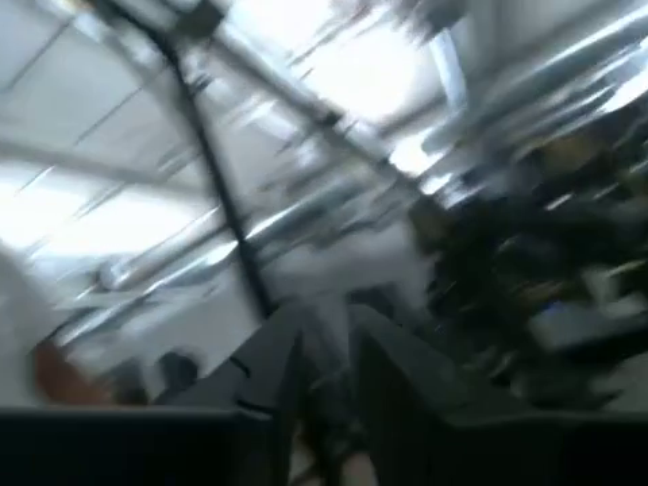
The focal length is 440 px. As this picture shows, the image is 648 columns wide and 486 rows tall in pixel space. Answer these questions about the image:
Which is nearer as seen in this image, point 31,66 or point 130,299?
point 31,66

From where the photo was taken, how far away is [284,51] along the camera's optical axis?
6.704 ft

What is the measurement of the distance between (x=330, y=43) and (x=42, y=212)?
1986 mm

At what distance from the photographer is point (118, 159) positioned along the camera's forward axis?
8.246 ft

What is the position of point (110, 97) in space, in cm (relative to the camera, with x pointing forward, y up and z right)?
(213.7, 73.1, -107.6)

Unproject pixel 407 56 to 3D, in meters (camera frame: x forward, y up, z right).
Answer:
(2.240, 0.934, 0.411)

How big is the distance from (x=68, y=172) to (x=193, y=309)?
5.810 ft

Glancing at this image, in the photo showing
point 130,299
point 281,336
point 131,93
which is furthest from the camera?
point 130,299

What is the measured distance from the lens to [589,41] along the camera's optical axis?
232.1 centimetres

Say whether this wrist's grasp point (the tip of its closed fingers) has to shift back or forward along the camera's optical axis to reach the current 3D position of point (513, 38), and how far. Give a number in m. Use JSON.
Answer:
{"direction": "forward", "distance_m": 2.210}

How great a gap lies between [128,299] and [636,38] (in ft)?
12.59

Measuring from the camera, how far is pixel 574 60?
2361 mm

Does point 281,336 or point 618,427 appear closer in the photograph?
point 618,427

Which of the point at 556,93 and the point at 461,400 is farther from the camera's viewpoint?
the point at 556,93

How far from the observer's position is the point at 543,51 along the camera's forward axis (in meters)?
2.37

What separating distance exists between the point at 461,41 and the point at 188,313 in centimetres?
295.4

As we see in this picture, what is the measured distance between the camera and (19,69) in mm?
1826

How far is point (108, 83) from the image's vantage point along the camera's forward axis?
6.753ft

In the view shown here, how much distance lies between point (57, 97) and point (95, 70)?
0.781 feet

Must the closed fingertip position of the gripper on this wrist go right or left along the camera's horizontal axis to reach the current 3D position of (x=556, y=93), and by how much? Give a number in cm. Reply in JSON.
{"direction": "right", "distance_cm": 122.1}

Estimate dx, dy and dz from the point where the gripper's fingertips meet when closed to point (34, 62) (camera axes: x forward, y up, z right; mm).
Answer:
(1710, 806, -1263)

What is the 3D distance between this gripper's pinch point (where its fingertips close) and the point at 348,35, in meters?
2.19

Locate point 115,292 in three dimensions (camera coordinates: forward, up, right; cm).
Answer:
(370.2, -42.9, -181.8)

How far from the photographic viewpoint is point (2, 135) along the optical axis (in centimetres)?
205.8

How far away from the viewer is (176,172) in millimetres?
2765

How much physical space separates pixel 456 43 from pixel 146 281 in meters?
3.00

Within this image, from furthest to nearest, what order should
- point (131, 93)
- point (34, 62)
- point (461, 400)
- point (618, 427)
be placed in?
1. point (131, 93)
2. point (34, 62)
3. point (461, 400)
4. point (618, 427)
